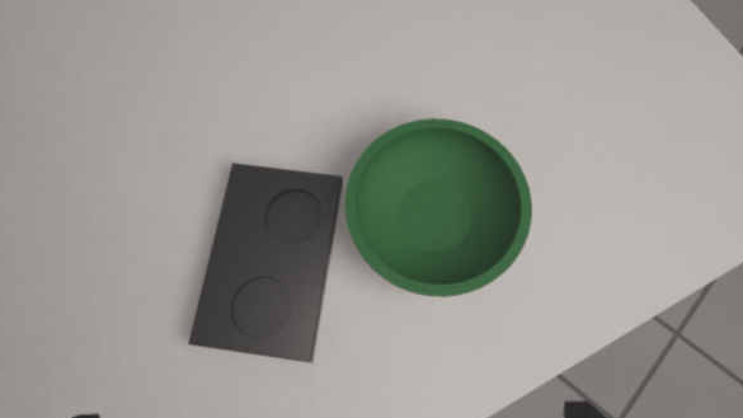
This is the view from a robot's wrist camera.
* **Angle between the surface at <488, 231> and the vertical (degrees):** 61°
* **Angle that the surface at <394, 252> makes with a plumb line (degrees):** 60°
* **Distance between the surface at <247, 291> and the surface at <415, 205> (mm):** 91 millimeters
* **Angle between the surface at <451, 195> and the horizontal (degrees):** 0°
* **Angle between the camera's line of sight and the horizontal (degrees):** 72°
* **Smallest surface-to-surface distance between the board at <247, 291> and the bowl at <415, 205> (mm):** 8 millimeters
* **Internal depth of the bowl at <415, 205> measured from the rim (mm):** 21 millimeters
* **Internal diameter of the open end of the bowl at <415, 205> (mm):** 75 millimeters
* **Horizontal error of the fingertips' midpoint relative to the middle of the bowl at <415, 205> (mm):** 92 millimeters
